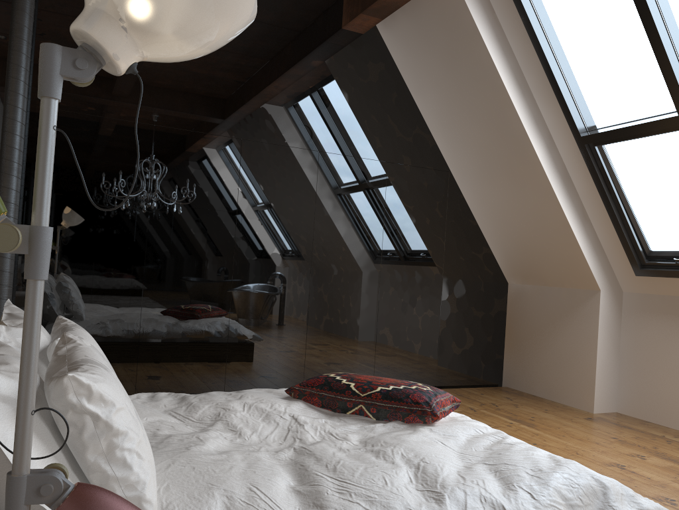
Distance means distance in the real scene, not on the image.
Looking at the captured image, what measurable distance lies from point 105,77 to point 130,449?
11.5ft

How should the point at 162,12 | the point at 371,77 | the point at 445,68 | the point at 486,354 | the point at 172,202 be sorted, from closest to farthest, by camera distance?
the point at 162,12 < the point at 172,202 < the point at 445,68 < the point at 371,77 < the point at 486,354

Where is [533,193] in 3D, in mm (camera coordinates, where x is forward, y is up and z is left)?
(4770, 498, -1573)

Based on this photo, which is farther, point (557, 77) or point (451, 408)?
point (557, 77)

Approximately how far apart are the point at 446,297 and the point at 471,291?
29 cm

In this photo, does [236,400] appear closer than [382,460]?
No

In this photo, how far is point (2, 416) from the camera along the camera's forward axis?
119 cm

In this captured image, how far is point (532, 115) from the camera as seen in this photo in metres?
4.47

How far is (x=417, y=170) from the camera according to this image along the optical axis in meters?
5.32

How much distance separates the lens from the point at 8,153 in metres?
3.72

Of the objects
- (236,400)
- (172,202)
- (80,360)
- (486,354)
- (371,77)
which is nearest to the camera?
(80,360)

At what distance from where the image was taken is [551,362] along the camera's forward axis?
17.1ft

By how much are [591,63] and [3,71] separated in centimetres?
395

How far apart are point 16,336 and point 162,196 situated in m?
2.46

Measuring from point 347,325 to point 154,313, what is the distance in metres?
1.60

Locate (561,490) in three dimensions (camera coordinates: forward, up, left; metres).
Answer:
(1.89, -0.76, -0.71)

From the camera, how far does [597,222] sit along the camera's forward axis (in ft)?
15.4

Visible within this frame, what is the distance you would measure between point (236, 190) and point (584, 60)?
268 centimetres

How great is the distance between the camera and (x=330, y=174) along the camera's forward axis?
4.95 m

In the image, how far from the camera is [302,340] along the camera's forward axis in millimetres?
4854

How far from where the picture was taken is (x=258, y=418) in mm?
2462

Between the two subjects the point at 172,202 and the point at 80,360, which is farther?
the point at 172,202

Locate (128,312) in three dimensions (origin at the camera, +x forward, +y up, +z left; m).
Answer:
(4.27, -0.42, 1.53)
